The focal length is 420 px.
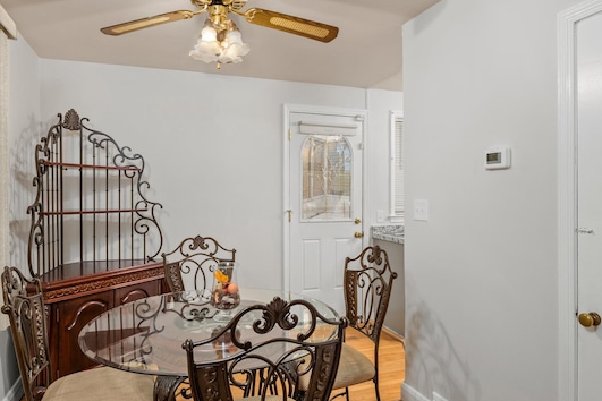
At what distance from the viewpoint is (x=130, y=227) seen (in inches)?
137

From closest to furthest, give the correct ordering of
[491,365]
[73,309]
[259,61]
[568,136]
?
[568,136] → [491,365] → [73,309] → [259,61]

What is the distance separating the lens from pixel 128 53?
10.4 feet

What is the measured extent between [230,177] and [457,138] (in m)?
2.12

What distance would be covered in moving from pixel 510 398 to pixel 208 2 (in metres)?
2.24

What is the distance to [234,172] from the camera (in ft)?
12.5

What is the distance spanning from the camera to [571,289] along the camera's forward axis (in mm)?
1697

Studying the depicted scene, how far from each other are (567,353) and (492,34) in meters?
1.45

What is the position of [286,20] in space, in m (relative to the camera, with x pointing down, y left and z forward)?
(-0.80, 0.07, 1.88)

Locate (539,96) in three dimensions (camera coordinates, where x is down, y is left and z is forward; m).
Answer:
(-0.44, -1.01, 1.84)

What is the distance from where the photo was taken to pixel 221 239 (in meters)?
3.77

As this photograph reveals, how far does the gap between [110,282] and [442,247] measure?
2.17 meters

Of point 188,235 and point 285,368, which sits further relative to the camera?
point 188,235

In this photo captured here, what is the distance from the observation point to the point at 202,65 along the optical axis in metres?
3.46

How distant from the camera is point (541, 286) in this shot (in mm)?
1828

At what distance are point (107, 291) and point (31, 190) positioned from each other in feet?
3.05

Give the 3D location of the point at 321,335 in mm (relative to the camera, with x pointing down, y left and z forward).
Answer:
(638, -94, 1979)

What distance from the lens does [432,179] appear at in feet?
8.09

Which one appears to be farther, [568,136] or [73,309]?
[73,309]

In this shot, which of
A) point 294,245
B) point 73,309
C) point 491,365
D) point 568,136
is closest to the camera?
point 568,136

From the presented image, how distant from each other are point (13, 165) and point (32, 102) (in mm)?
671

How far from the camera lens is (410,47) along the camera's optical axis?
8.68ft

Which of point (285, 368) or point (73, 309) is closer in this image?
point (285, 368)
